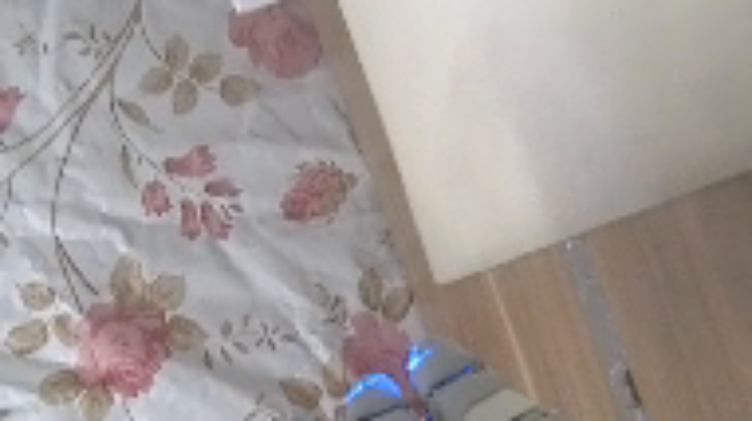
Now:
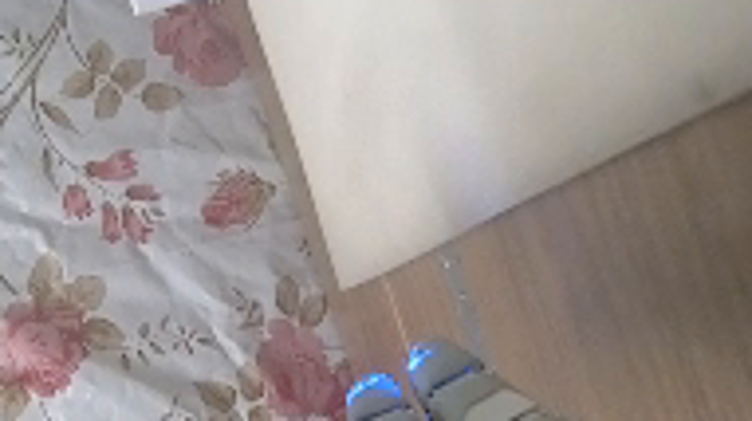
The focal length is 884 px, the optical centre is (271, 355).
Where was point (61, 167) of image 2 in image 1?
[139, 164]
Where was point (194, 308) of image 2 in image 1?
[276, 305]
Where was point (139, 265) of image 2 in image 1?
[220, 262]
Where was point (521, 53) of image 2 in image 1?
[688, 2]
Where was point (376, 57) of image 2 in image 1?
[490, 27]
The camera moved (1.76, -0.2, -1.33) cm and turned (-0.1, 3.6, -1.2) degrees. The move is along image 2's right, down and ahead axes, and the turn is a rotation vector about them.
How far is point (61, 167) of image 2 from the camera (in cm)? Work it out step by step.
In image 1: (139, 164)
Lens distortion: small, but non-square pixels can throw off triangulation
Estimated depth ≈ 53.3 cm
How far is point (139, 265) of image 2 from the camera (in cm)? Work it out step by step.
In image 1: (220, 262)
Lens distortion: small, but non-square pixels can throw off triangulation
Estimated depth ≈ 53.5 cm
